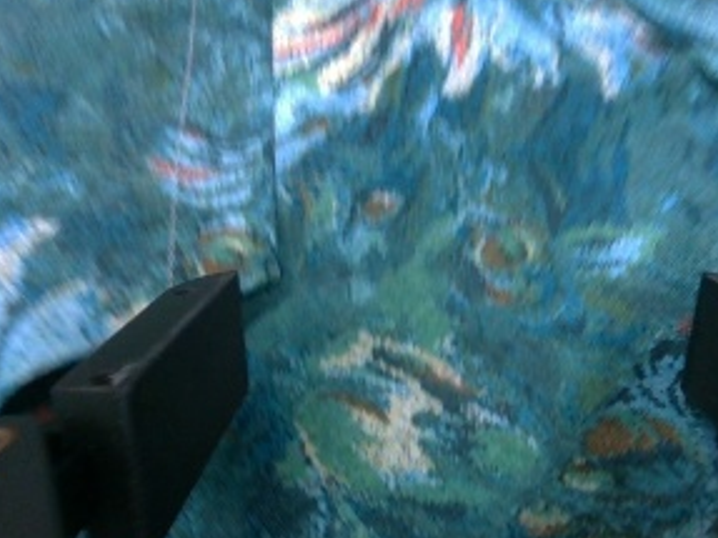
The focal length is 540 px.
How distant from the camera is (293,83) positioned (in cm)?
15.2

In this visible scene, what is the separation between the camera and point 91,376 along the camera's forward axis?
0.223ft

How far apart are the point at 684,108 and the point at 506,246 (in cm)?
6.8

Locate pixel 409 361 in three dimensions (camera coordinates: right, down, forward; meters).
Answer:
(0.012, 0.022, 0.128)

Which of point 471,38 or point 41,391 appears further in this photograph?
point 471,38

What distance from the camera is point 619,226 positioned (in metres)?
0.134

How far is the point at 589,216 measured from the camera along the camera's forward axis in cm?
13.6

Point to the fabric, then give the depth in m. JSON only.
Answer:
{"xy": [439, 339], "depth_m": 0.130}

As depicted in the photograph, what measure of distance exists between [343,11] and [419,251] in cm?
7.6

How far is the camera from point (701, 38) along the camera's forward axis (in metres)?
0.148

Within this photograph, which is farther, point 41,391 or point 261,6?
point 261,6

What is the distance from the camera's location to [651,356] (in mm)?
124

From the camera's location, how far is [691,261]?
0.130 meters

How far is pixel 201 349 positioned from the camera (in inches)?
3.25

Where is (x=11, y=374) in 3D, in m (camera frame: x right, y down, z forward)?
(-0.076, 0.023, 0.127)

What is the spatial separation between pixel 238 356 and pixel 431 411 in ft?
0.166

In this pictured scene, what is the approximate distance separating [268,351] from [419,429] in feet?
0.129
